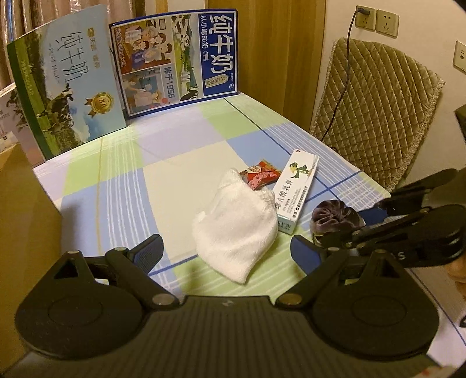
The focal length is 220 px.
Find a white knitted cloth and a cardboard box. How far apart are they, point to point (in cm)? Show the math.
White knitted cloth: pixel (236, 228), depth ≈ 19.0 cm
Cardboard box: pixel (291, 187), depth ≈ 24.5 cm
Difference in the image plane ≈ 7.6 cm
Depth difference = 24.5 - 19.0 = 5.5 cm
Total distance = √(difference in the image plane² + depth difference²) = √(7.6² + 5.5²) = 9.4 cm
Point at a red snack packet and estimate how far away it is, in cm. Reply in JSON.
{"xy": [259, 175], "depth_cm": 27.4}
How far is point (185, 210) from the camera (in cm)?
25.9
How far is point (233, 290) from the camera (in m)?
0.186
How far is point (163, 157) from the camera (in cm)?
33.7
